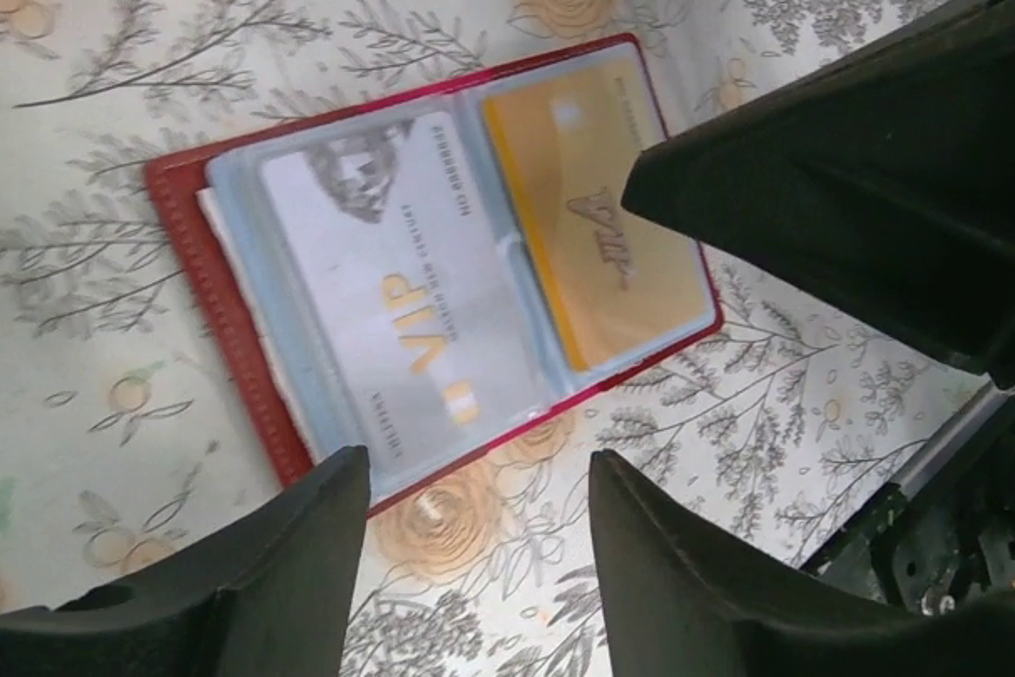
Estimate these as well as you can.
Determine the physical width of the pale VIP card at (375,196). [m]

About 0.053 meters.

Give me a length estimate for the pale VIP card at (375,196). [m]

About 0.088 meters.

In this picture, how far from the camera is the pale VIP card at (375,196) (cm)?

About 18.5 centimeters.

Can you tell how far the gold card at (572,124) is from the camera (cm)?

About 21.8 centimeters.

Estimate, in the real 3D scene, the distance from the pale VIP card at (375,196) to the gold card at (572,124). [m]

About 0.070 meters.

